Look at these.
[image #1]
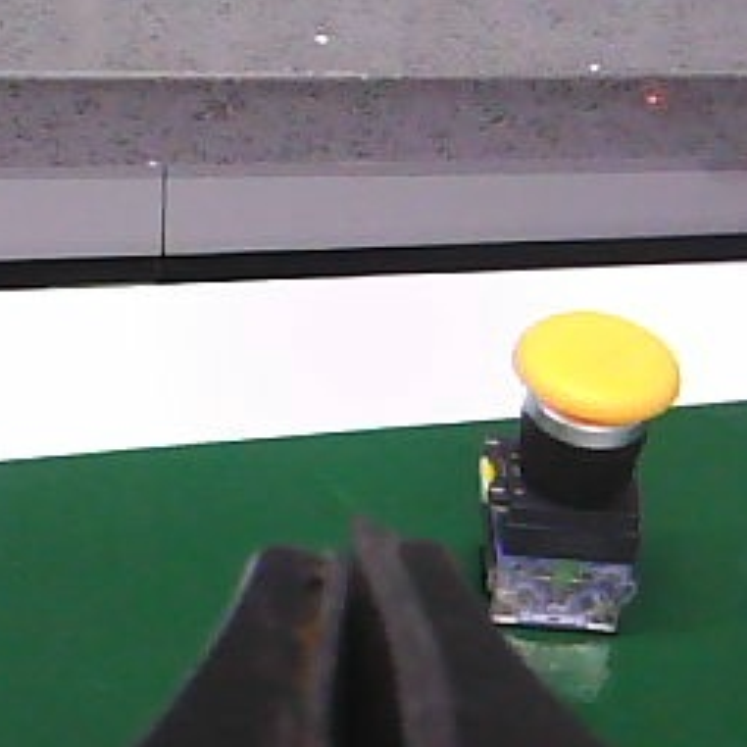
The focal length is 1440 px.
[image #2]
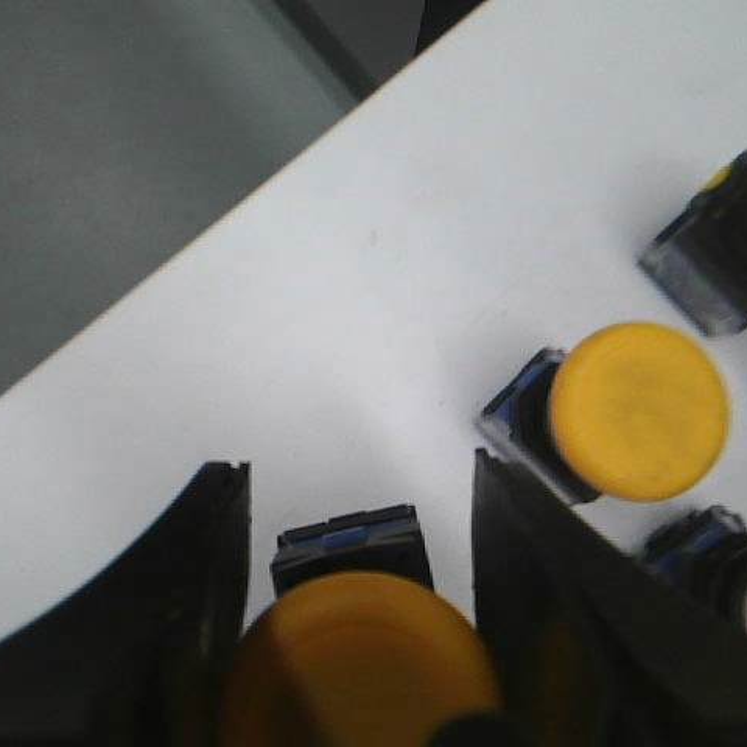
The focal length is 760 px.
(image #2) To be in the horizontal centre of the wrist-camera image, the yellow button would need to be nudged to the left.
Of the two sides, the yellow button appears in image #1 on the right.
